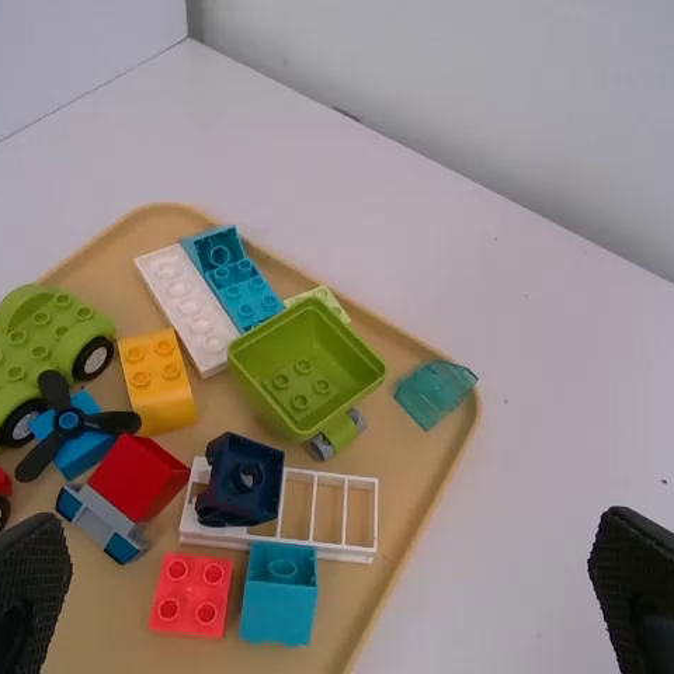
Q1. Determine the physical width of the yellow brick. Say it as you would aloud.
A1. three centimetres

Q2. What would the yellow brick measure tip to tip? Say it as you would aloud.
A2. six centimetres

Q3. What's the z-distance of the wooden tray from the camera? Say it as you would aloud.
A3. twenty-nine centimetres

